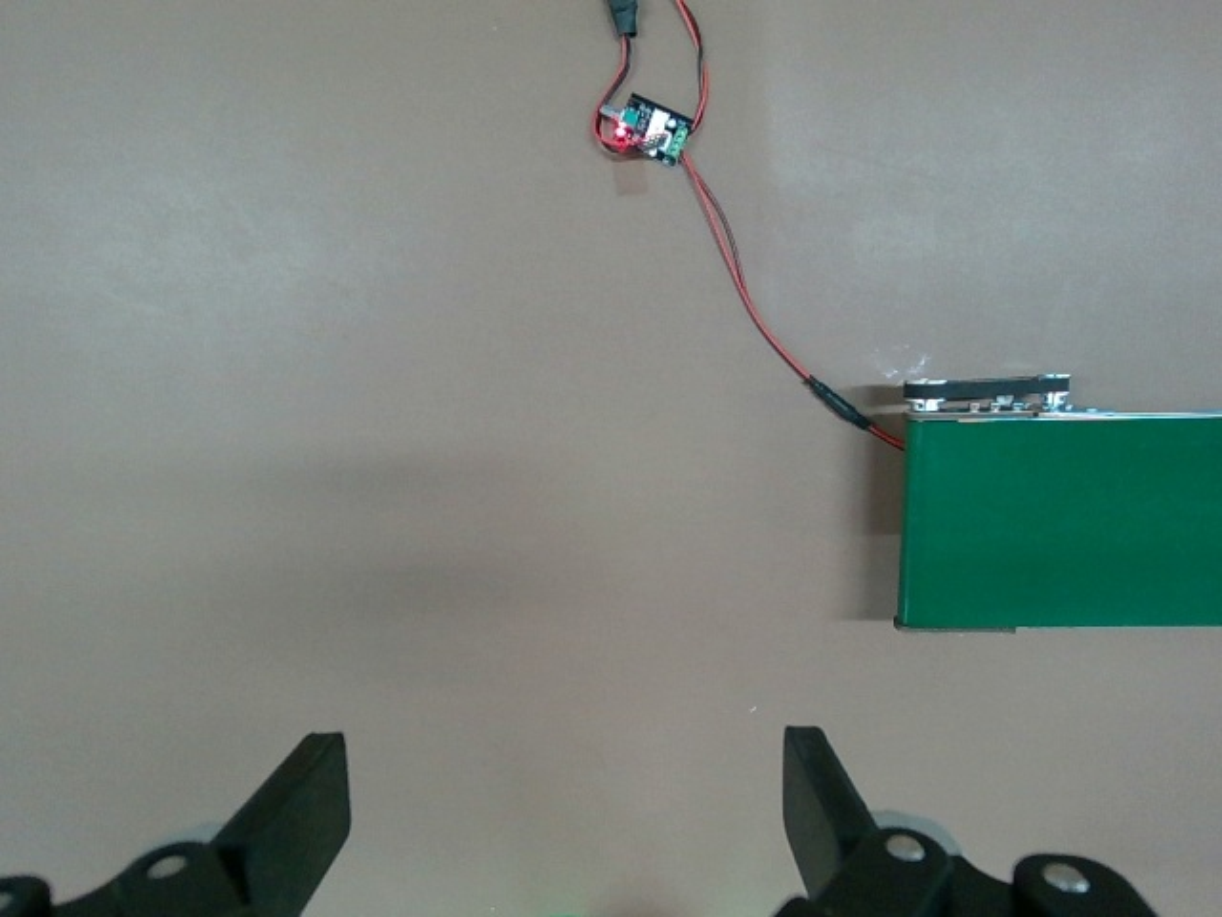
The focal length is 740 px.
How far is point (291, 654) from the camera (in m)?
0.632
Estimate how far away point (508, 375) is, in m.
0.577
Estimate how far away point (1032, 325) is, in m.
0.548
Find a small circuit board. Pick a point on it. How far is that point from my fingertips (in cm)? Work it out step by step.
Where the fingertips would meet: pixel (570, 746), depth ≈ 16.4 cm
Small circuit board: pixel (652, 128), depth ≈ 52.7 cm
Forward = object depth − fingertip depth = 52.7 − 16.4 = 36.3 cm
Right of the fingertips ≈ 3.5 cm
Down from the fingertips ≈ -30.4 cm
Straight-line distance = √(forward² + right² + down²) = √(36.3² + 3.5² + (-30.4)²) = 47.5 cm
